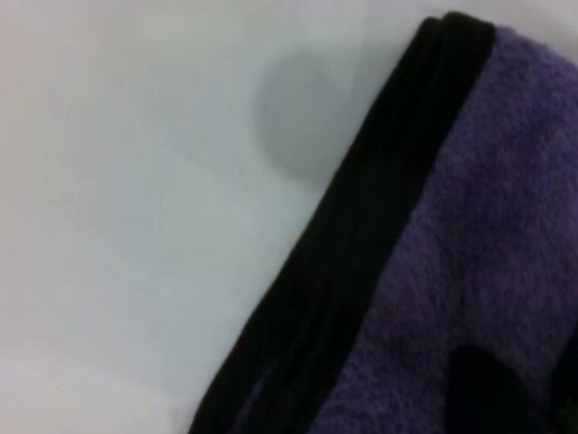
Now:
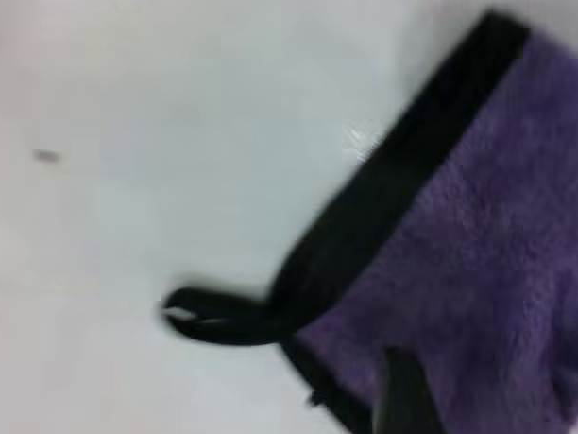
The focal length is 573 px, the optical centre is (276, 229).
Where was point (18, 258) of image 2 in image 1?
out of view
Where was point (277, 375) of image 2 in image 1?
out of view
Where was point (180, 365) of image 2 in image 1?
out of view
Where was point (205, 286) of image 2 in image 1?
out of view
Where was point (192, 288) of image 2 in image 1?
out of view
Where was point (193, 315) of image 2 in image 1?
out of view
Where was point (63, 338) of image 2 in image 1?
out of view
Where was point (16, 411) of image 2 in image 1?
out of view
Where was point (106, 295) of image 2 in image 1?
out of view
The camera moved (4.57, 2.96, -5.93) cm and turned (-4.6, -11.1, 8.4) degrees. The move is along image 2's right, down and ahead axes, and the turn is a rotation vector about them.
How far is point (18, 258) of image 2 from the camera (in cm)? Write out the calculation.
Match in image 1: out of view, so can't triangulate
Depth: about 21.0 cm
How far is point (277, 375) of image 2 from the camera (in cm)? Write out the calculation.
Match in image 1: out of view, so can't triangulate
Depth: about 20.4 cm
